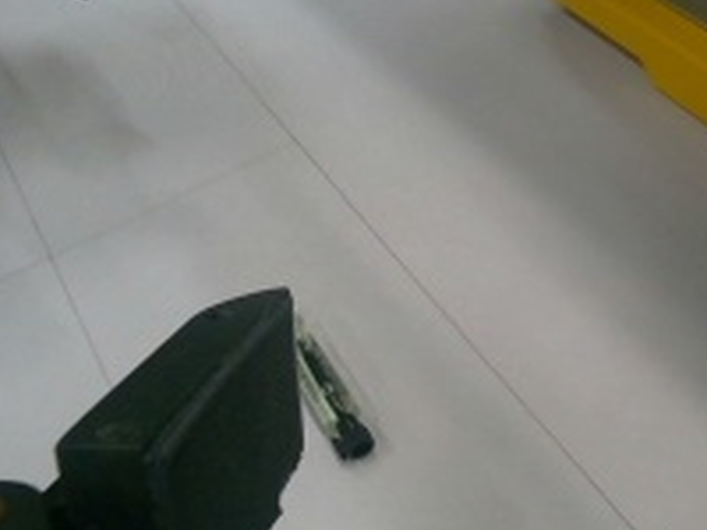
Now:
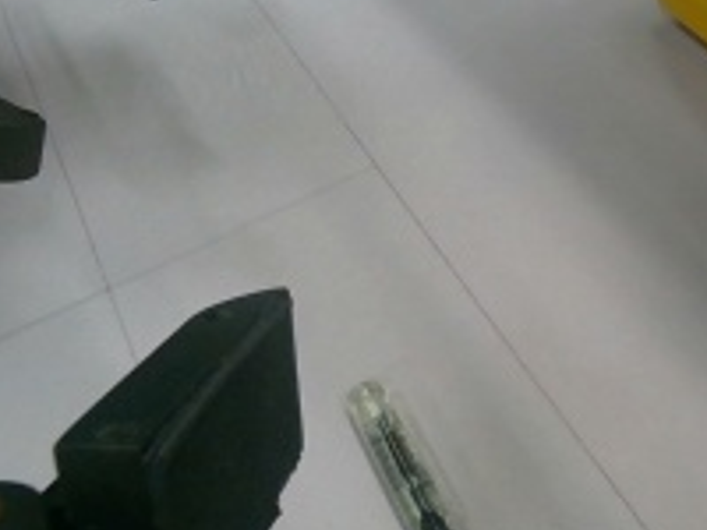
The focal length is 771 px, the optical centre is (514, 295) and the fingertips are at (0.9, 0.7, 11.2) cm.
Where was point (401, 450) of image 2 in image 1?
[318, 366]
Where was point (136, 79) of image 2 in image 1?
[70, 77]
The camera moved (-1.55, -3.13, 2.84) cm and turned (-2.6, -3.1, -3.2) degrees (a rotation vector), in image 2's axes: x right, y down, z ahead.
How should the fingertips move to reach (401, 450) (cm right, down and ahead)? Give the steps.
In image 1: (318, 366)
Lens distortion: small
Without the rotation = (318, 366) rotated by (2.6, 3.1, 3.2) degrees = (360, 320)
Shift in y = 320 - 450 = -130 px
Pixels from centre = 320 - 295 = 25 px
Depth = (focal length * move down - pixels from centre * move ahead) / shift = (771 * (-3.13) - 25 * 2.84) / (-130) = (-2413.23 - 71) / (-130) = -2484.23 / (-130) = 19.1 cm
Right of the camera = (x - centre x) * depth / focal length = (401 - 514) * 19.1 / 771 = -2.8 cm
Down from the camera = (y - centre y) * depth / focal length = (450 - 295) * 19.1 / 771 = 3.8 cm
Offset = (right, down, depth) - fingertips = (-2.8, 3.8, 19.1) - (0.9, 0.7, 11.2) = (-3.7, 3.1, 7.9) cm
Between the fingers? no
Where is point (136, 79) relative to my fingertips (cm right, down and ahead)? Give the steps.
In image 1: (70, 77)
Lens distortion: small
Without the rotation = (70, 77) rotated by (2.6, 3.1, 3.2) degrees = (131, 22)
Shift in y = 22 - 79 = -57 px
Pixels from centre = 22 - 295 = -273 px
Depth = (focal length * move down - pixels from centre * move ahead) / shift = (771 * (-3.13) - (-273) * 2.84) / (-57) = (-2413.23 - (-775.32)) / (-57) = -1637.91 / (-57) = 28.7 cm
Right of the camera ~ -14.3 cm
Down from the camera ~ -8.1 cm
Offset = (right, down, depth) - fingertips = (-14.3, -8.1, 28.7) - (0.9, 0.7, 11.2) = (-15.2, -8.8, 17.5) cm
Between the fingers? no
